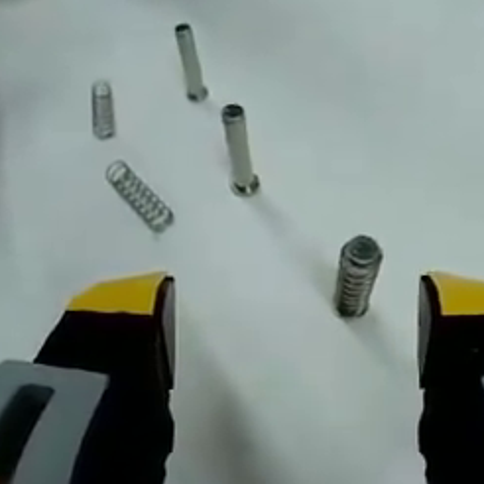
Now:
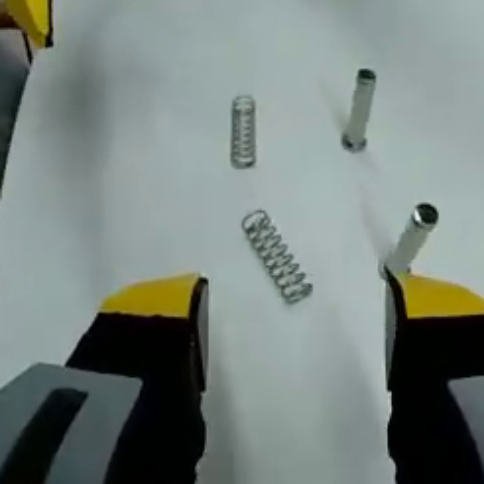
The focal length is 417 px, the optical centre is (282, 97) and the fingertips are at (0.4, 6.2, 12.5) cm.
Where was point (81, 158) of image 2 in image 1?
out of view
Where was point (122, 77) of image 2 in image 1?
[12, 107]
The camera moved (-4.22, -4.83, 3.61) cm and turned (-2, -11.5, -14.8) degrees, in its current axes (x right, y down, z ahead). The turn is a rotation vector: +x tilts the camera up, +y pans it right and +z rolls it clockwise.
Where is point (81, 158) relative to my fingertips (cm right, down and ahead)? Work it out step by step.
Same point in image 1: out of view, so can't triangulate
Depth ≈ 25.0 cm
Right of the camera ≈ -13.2 cm
Down from the camera ≈ 4.0 cm
From the fingertips = (right, down, depth) - fingertips = (-13.2, 4.0, 25.0) - (0.4, 6.2, 12.5) = (-13.6, -2.2, 12.5) cm
If I closed now, would that point be between the fingertips? no
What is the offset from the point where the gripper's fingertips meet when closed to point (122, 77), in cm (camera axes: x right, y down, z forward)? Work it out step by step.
Same point in image 1: (12, 107)
Lens distortion: too large to triangulate
Depth ≈ 31.4 cm
Right of the camera ≈ -12.7 cm
Down from the camera ≈ -1.6 cm
From the fingertips = (right, down, depth) - fingertips = (-12.7, -1.6, 31.4) - (0.4, 6.2, 12.5) = (-13.1, -7.8, 18.9) cm
If I closed now, would that point be between the fingertips? no
